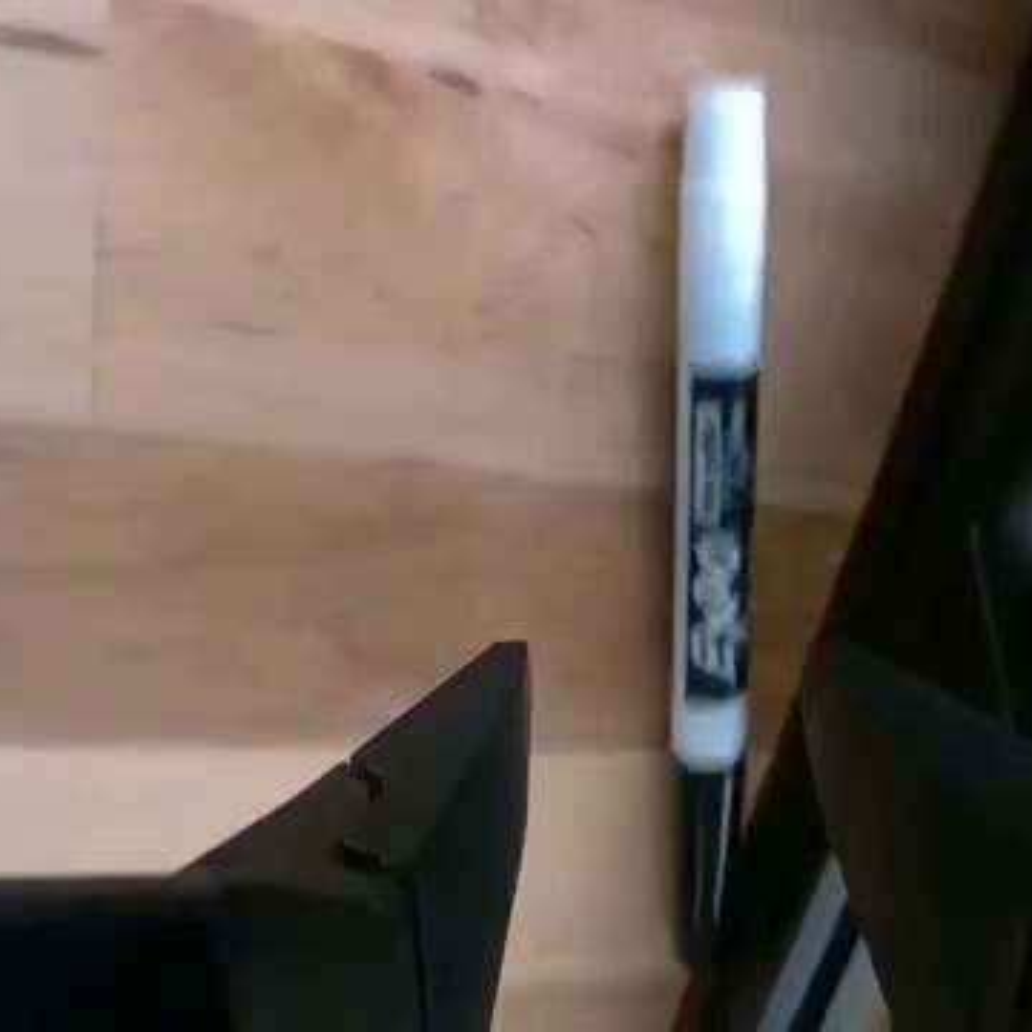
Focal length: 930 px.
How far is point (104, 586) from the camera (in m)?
0.111
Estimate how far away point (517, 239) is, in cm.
10.6
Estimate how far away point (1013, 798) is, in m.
0.067
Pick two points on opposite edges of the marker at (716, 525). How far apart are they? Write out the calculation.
True size ≈ 1.0 cm
Edges: (674, 525), (749, 526)
Size in the image = sqrt((749 - 674)^2 + (526 - 525)^2) = 75 px
